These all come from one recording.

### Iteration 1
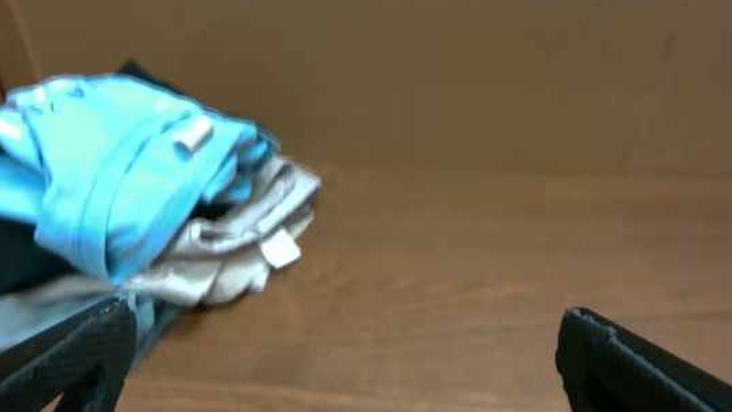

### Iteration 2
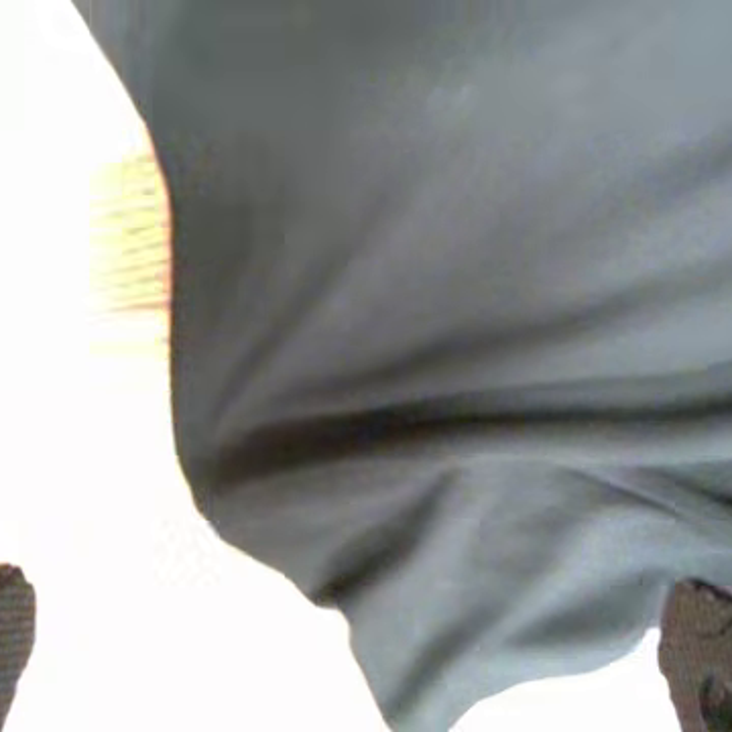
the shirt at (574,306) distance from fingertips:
13.4 centimetres
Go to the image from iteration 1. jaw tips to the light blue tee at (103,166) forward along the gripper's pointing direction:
21.6 centimetres
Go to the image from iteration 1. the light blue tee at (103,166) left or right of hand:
Left
